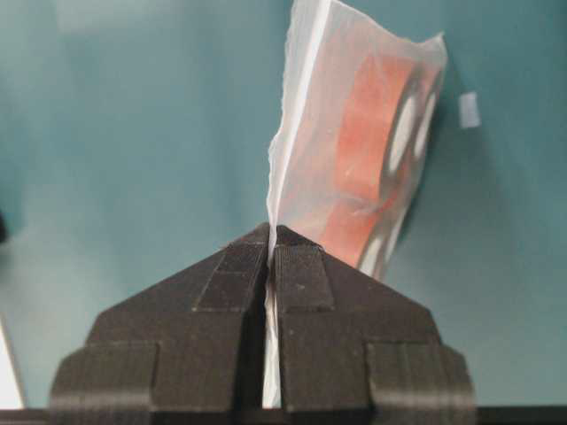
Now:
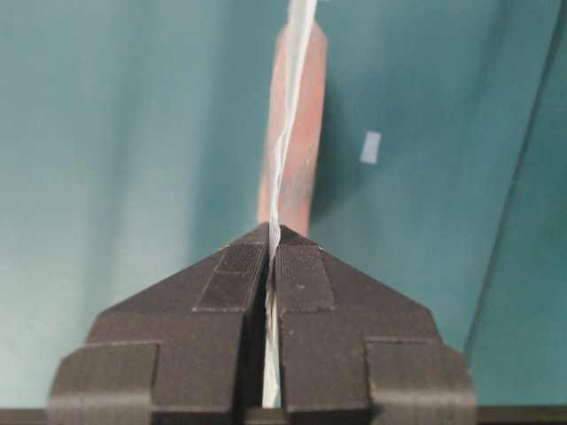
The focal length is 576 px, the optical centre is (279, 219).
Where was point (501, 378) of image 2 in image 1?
out of view
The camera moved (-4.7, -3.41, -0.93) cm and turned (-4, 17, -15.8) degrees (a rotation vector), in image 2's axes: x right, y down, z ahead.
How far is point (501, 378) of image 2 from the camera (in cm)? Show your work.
In image 1: out of view, so can't triangulate
Estimated depth: about 30.5 cm
